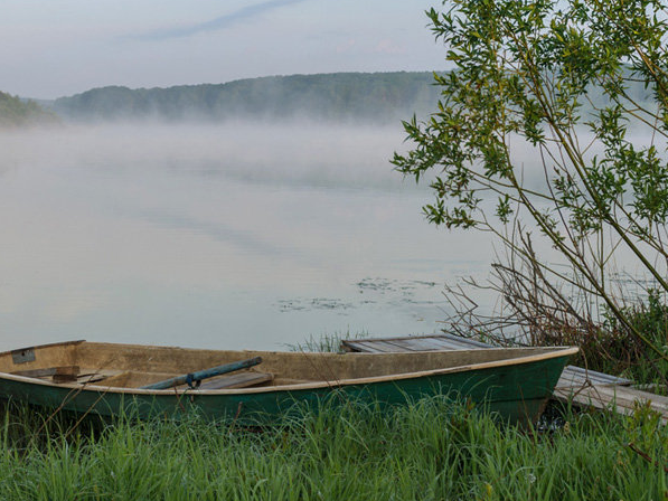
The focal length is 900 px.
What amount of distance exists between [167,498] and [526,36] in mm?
2471

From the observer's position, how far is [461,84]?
372cm

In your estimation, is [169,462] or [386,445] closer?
[169,462]

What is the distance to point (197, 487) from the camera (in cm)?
410

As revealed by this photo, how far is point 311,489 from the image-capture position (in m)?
4.38

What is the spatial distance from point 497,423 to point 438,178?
8.31 feet

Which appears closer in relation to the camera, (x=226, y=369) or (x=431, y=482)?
(x=431, y=482)

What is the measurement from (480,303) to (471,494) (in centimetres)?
968

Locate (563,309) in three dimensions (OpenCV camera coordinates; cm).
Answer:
(217, 55, 854)

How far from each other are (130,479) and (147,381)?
3.98m

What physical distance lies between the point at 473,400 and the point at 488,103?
2681 millimetres

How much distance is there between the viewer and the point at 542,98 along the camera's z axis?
3.64 meters

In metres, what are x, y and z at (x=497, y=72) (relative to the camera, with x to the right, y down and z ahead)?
(0.66, -0.72, 3.64)

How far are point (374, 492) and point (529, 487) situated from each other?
69 centimetres

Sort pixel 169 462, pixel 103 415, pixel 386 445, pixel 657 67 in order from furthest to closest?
pixel 103 415 → pixel 386 445 → pixel 169 462 → pixel 657 67

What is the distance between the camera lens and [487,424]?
17.2 ft

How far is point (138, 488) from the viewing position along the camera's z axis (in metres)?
4.11

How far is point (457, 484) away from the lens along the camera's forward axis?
4.86 metres

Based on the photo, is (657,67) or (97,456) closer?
(657,67)

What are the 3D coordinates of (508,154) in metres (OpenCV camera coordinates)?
(0.72, -0.39, 3.69)

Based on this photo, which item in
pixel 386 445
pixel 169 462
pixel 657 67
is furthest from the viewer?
pixel 386 445

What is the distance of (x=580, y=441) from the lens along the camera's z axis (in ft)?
14.9

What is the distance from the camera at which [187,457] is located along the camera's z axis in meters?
4.76
